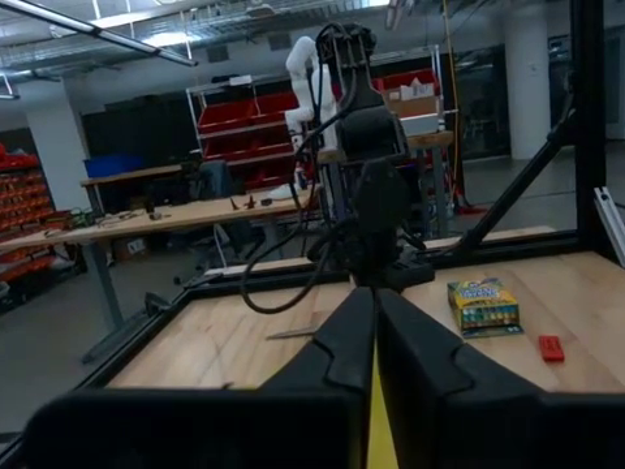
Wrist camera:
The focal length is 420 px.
Seen from the camera, pixel (x=99, y=408) lies at a depth of 4 cm.
The camera sees pixel (x=485, y=271) at a depth of 71 cm.
The photo places pixel (x=34, y=366) at a depth of 290 cm.
Between pixel (x=34, y=366) and pixel (x=556, y=57), the distance is 594 cm.
Pixel (x=289, y=103) is more remote from the camera than pixel (x=379, y=184) by 400 cm.
The distance separating pixel (x=99, y=408) and pixel (x=16, y=89) is roughly 681 cm.
The photo places pixel (x=556, y=57) at a depth of 483 cm.
Measured in 3D, the distance from pixel (x=289, y=103) to pixel (x=485, y=271) is 405 cm.
